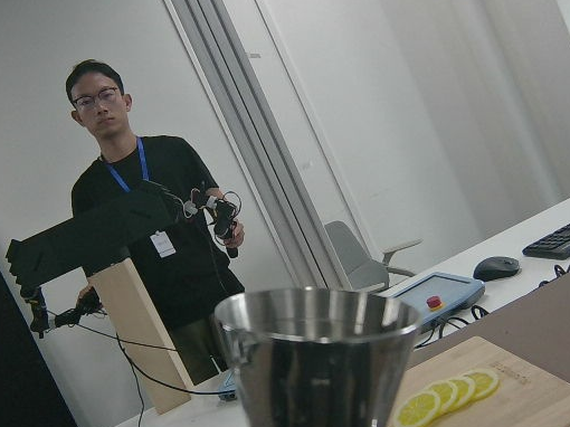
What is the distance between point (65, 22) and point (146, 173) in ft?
3.99

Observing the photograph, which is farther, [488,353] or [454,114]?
[454,114]

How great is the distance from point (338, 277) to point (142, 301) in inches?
29.08

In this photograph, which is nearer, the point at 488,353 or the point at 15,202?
the point at 488,353

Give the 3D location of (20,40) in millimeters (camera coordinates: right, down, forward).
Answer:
(-1257, -822, 2451)

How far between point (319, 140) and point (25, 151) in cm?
143.1

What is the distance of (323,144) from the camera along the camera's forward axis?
8.778ft

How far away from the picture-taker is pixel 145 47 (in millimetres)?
2544

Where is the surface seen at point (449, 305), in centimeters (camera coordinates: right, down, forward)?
(33.4, 18.8, 106.2)

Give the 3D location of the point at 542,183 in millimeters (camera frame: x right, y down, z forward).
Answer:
(1213, -139, 2482)

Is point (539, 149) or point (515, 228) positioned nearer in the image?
point (515, 228)

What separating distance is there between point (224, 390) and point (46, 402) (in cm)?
159.9

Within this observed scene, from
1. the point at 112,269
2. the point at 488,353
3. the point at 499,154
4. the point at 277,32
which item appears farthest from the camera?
the point at 499,154

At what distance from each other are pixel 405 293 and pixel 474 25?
66.27 inches

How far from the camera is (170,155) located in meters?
1.80

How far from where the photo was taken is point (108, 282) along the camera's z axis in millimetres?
1288

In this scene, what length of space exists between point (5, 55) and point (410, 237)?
219.6cm

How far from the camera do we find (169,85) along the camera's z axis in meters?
2.56

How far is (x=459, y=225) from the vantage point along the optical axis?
2.80 m

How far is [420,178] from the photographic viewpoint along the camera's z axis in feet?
9.07

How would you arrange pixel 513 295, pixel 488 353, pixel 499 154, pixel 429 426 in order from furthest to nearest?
pixel 499 154, pixel 513 295, pixel 488 353, pixel 429 426

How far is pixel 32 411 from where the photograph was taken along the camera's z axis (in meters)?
2.36

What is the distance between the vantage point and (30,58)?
245.7cm
